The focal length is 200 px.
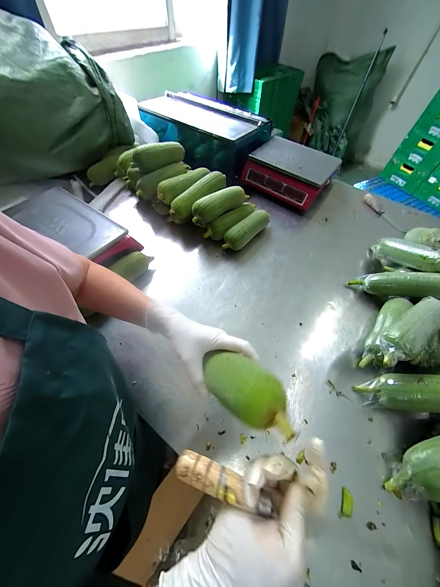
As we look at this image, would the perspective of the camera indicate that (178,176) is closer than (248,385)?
No

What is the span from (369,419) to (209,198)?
644 millimetres

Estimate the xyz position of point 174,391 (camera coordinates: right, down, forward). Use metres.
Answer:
(-0.093, 0.203, 0.417)

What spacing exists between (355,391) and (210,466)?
1.227ft

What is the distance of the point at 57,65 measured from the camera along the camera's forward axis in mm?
635

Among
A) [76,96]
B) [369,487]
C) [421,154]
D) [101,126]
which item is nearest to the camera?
[369,487]

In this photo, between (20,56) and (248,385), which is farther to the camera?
(20,56)

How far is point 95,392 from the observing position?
20.8cm

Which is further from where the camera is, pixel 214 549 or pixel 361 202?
pixel 361 202

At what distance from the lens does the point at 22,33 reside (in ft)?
2.032

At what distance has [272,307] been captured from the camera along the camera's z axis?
53.1 cm

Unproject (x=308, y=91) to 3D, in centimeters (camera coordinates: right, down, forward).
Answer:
(80.5, -182.4, 182.3)

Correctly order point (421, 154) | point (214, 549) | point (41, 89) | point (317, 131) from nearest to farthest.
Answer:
1. point (214, 549)
2. point (41, 89)
3. point (421, 154)
4. point (317, 131)

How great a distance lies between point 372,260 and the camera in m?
0.632

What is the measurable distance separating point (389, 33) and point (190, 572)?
298.0cm

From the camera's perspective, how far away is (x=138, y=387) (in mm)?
419

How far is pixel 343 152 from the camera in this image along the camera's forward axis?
2106mm

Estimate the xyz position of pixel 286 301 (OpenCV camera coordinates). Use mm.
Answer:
(177, 22, 534)

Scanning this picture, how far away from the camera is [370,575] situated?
29.0 cm

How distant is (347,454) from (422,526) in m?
0.122

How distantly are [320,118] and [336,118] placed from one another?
0.157 m

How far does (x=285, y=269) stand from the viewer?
58.5 cm

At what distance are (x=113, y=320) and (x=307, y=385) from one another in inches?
18.64
